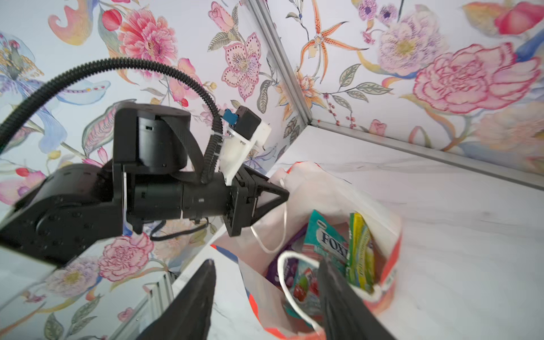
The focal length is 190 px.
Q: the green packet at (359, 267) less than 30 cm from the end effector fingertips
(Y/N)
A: Y
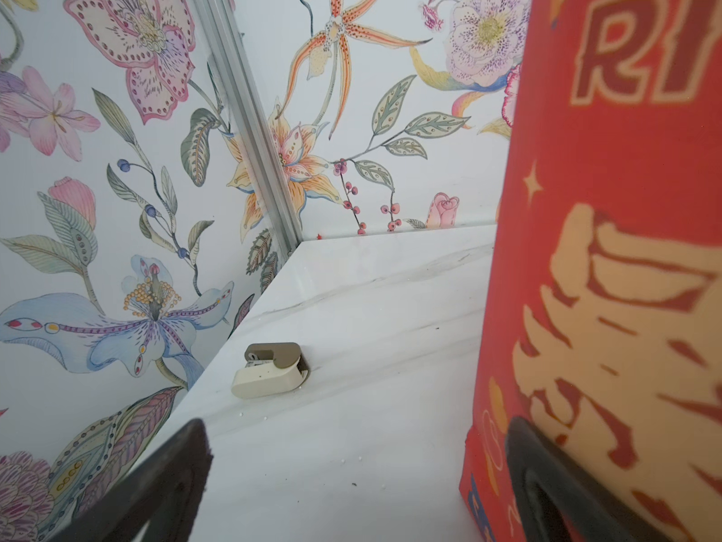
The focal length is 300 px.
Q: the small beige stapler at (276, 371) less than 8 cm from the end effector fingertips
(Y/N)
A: N
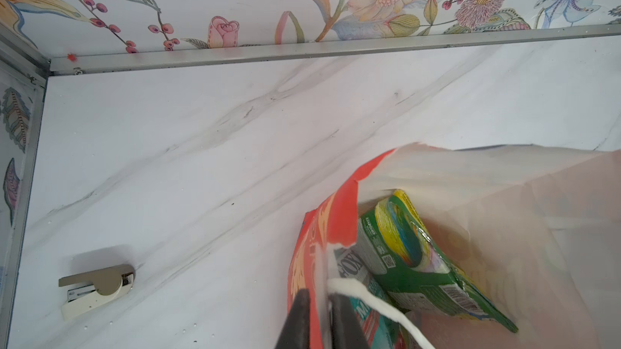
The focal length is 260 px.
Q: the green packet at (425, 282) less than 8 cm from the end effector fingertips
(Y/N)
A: N
